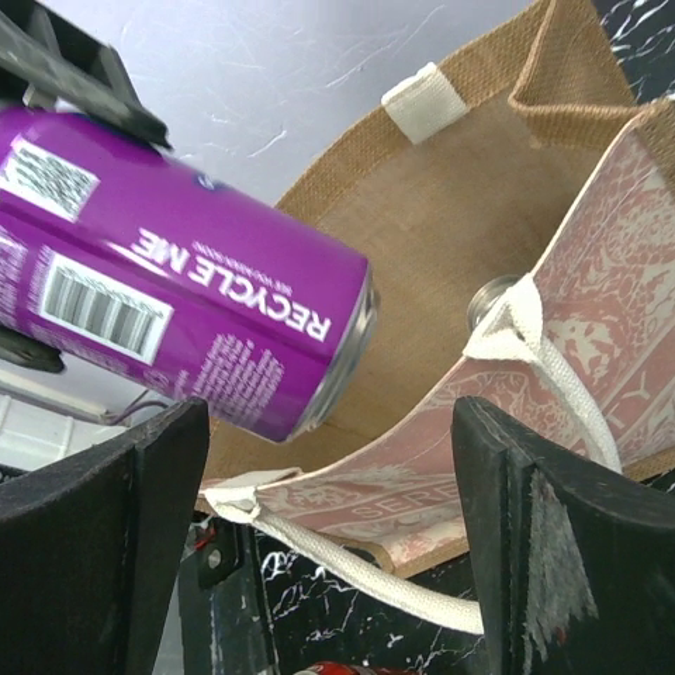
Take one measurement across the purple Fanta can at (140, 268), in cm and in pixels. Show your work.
Real size ≈ 5.9 cm
Edge pixels: (96, 364), (188, 167)
Size in the image = √((188 − 96)² + (364 − 167)²) = 217 px
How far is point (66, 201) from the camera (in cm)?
13.3
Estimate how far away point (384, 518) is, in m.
0.378
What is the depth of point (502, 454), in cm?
10.5
